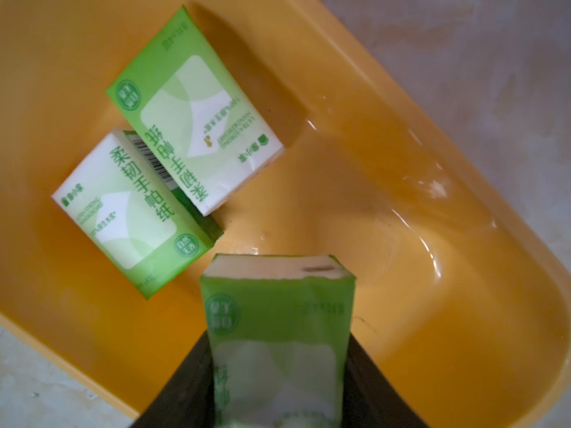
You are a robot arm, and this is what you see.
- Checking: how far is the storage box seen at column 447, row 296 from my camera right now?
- About 15.6 cm.
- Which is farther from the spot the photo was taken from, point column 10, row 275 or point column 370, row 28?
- Point column 370, row 28.
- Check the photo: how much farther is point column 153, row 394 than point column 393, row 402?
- About 5.1 cm.
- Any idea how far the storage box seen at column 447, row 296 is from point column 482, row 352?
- About 3.8 cm.
